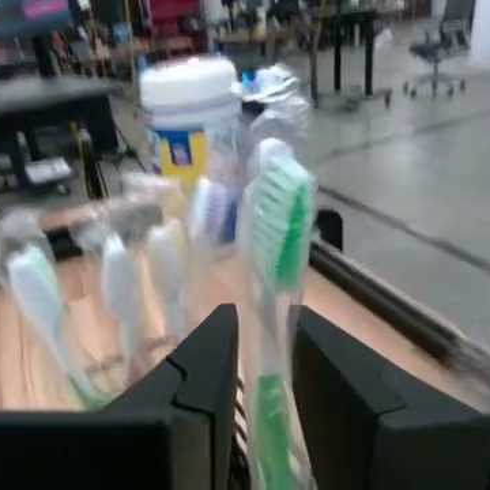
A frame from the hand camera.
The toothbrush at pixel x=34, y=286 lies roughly 9.1 centimeters from the fingertips.
